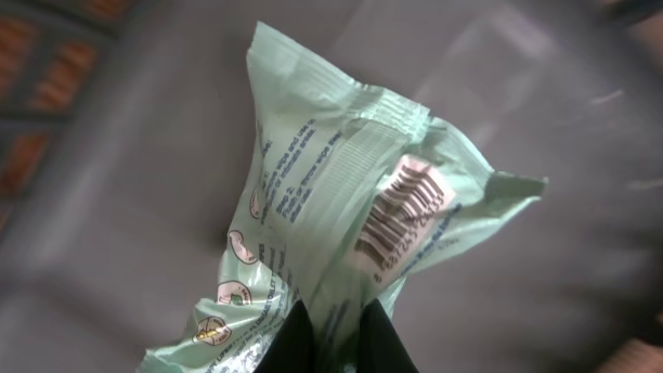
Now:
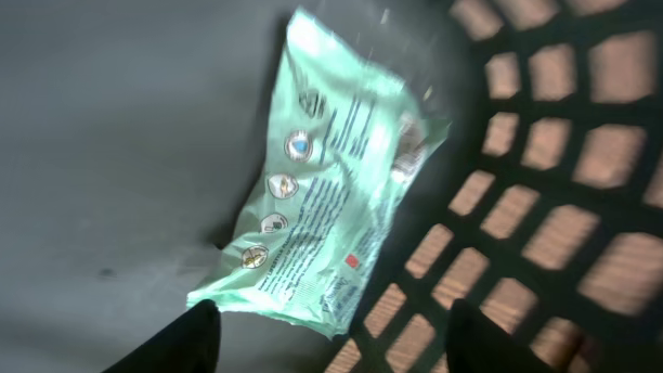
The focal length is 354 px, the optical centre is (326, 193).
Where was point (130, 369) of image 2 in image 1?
on the gripper
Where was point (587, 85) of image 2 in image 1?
out of view
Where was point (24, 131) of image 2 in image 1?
[229, 192]
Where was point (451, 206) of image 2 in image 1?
out of view
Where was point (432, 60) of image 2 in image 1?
[652, 149]
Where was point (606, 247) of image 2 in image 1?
out of view
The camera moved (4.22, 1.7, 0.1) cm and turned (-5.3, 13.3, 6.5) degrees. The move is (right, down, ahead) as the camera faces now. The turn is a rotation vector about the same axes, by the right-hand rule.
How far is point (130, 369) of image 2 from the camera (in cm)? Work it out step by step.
Match in image 1: it moves with the camera, so can't triangulate
Depth ≈ 6.1 cm
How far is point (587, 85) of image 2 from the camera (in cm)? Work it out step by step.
Match in image 1: out of view, so can't triangulate
Depth ≈ 11.4 cm
